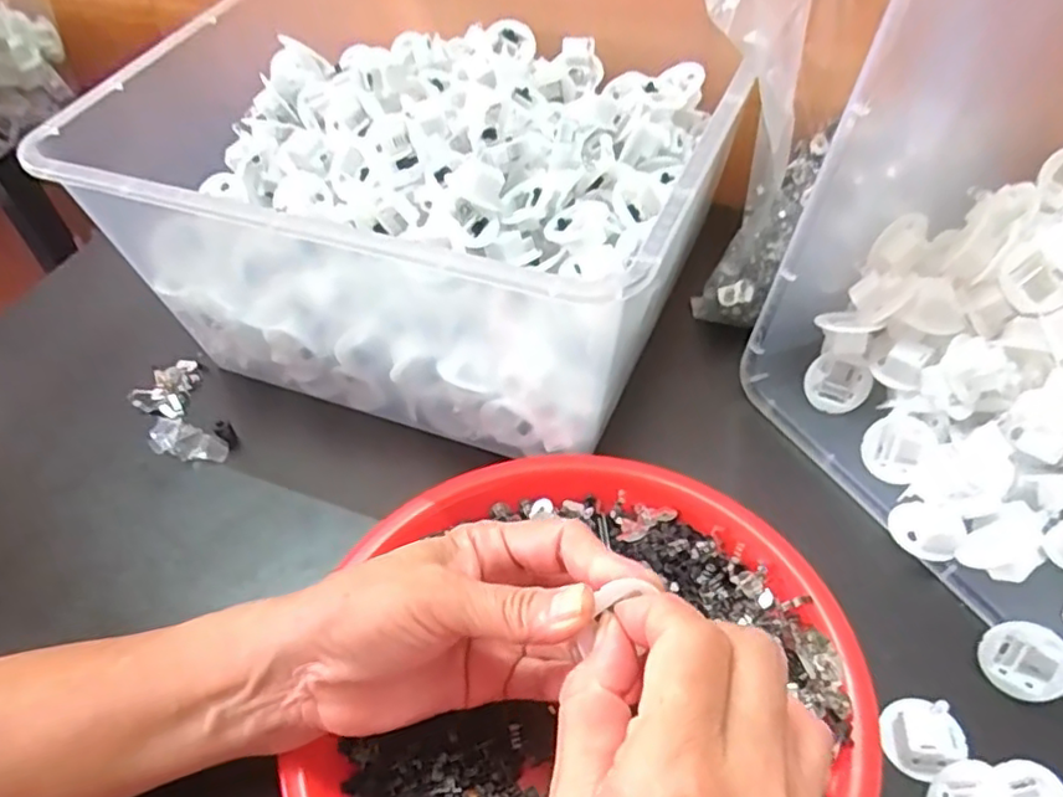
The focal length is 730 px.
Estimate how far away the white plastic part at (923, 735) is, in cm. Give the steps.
Endpoints: (880, 741), (967, 742)
Real span ~ 3.5 cm
Apparent span = sqrt((967 - 880)**2 + (742 - 741)**2) = 87 px
Distance from the camera = focal length * real span / apparent span = 730 * 3.5 / 87 = 29.4 cm
